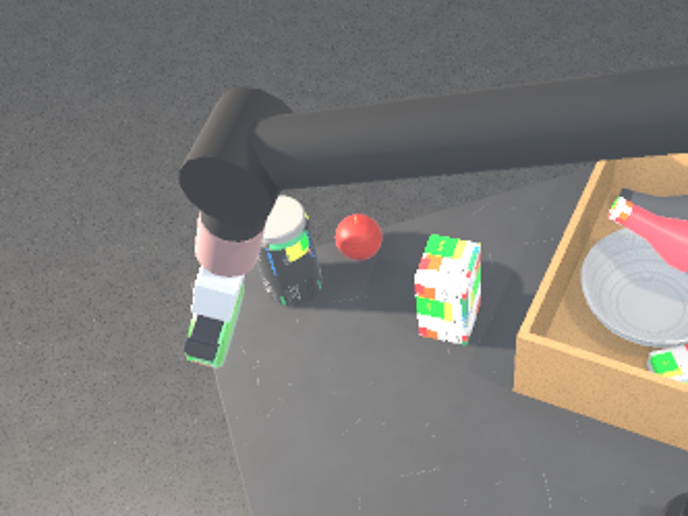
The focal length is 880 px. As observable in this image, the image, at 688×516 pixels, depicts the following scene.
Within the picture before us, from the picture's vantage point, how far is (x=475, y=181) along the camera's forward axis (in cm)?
259.4

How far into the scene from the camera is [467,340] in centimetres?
113.5

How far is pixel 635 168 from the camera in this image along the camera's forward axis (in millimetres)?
1243

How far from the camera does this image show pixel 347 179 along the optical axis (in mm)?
612

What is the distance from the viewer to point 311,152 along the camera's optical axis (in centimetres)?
60.7

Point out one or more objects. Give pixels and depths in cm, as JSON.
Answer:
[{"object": "jar", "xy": [289, 255], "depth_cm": 113.5}]

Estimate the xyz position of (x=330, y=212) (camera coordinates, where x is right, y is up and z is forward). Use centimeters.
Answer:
(-3.4, 12.9, 257.8)

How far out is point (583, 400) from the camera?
1028 millimetres

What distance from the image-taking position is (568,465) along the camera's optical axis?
3.312 feet

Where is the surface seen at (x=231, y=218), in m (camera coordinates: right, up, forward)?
(-0.080, 0.028, 0.663)

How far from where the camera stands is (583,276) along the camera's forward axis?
3.662 feet
